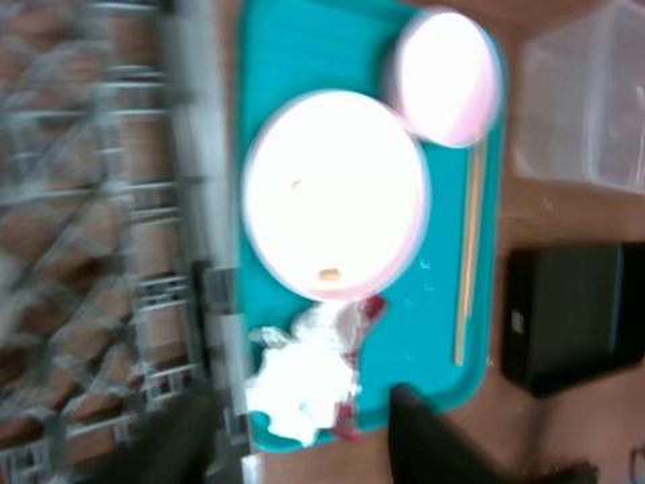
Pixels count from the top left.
[INFO] wrist-cam vertical offset from the tool axis to the teal tray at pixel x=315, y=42: 6.2 cm up
[INFO] the teal tray offset from fingertips along pointing direction: 34.9 cm
[INFO] fingertip-to-teal tray lateral offset: 1.1 cm to the right
